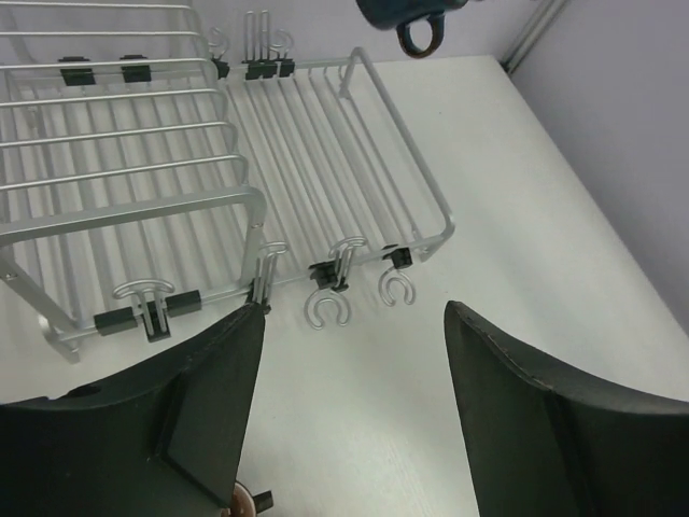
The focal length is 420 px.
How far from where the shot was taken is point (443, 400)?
491mm

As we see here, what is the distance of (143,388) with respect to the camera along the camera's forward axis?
0.251ft

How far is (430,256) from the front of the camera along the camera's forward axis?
0.573m

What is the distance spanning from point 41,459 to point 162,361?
4.2cm

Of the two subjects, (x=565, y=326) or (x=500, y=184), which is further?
(x=500, y=184)

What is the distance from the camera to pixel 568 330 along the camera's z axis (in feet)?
1.925

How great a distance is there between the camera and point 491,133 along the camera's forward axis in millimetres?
724

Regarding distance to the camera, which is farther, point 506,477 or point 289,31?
point 289,31

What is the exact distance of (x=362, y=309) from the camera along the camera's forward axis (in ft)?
1.680

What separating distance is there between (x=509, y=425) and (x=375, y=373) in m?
0.406

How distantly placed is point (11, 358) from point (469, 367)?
1.471 feet

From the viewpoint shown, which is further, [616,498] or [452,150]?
[452,150]

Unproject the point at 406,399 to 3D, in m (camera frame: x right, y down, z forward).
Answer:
(0.064, 0.160, 0.479)

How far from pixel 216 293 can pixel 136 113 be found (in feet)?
1.009

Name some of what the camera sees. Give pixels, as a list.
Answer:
- rack (108,162)

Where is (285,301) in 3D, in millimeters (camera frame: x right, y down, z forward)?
(-75, 49, 490)

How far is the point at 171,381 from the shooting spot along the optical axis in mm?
80

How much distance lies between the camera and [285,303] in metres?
0.489
